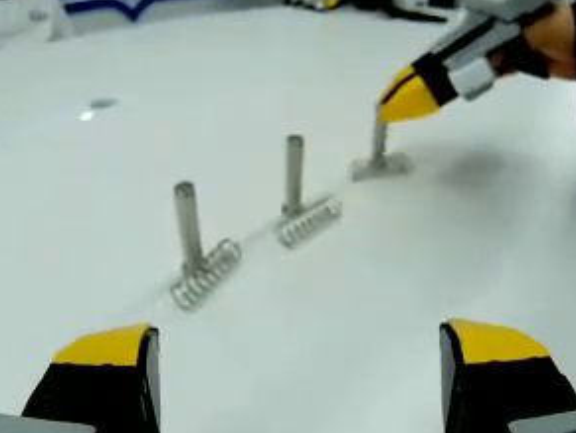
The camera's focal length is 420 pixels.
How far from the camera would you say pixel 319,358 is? I'd say 0.199 metres.
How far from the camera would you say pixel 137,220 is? I'd say 0.288 metres.
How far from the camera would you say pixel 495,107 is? I'd say 0.502 metres.
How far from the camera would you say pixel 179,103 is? I'd say 0.483 metres.
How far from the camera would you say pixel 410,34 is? I'd say 0.937 metres.
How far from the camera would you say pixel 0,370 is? I'd say 0.170 metres.
